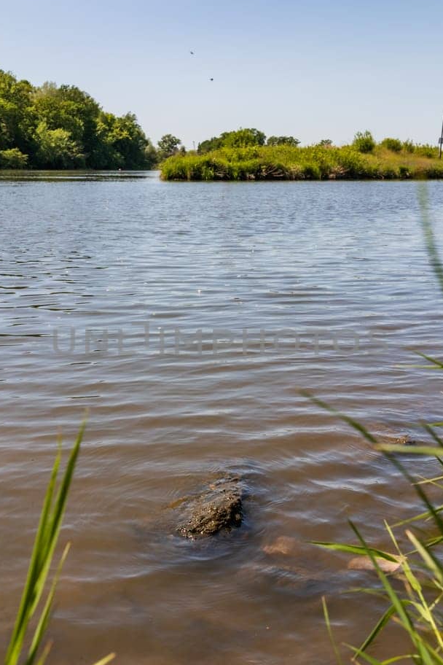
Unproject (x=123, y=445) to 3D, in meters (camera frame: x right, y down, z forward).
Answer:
(-0.66, 0.76, 4.49)

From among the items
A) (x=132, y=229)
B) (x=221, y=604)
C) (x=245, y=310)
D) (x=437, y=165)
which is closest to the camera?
(x=221, y=604)

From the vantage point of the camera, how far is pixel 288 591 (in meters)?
2.96

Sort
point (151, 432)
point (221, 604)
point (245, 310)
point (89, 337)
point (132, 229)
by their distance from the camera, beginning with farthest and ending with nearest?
point (132, 229)
point (245, 310)
point (89, 337)
point (151, 432)
point (221, 604)

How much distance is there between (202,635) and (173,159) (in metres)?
53.3

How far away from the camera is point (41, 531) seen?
74 cm

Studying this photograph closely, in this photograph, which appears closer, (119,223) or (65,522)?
(65,522)

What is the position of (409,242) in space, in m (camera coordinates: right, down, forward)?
(4.60, -2.20, 16.33)

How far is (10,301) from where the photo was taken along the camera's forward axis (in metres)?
9.01

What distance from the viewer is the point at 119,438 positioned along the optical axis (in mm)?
4587

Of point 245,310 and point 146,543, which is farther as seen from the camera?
point 245,310

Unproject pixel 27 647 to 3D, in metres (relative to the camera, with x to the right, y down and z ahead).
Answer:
(-0.77, 1.24, 2.61)

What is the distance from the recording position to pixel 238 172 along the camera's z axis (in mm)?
52465

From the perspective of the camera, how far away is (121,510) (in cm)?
370

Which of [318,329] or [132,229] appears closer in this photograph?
[318,329]

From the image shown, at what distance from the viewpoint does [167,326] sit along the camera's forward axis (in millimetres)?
7751

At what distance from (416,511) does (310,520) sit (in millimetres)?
580

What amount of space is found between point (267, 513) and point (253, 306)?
542cm

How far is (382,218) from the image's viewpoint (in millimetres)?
22835

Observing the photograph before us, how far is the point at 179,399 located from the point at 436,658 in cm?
434

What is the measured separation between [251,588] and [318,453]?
1.52 meters

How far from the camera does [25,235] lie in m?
17.1

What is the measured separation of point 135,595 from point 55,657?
1.54ft
